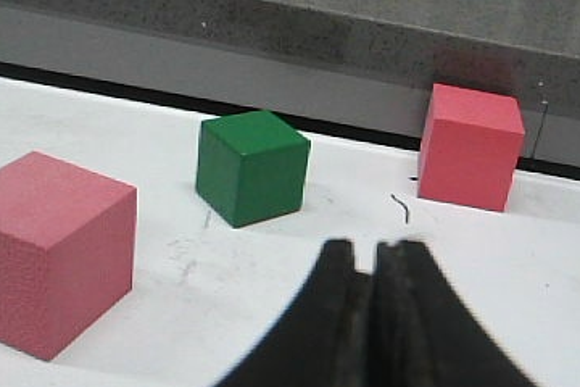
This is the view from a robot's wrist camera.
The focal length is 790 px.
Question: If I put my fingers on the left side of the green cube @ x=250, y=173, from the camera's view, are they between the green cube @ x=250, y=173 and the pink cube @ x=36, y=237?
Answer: yes

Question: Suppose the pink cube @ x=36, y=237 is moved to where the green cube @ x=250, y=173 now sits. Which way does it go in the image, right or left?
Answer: right

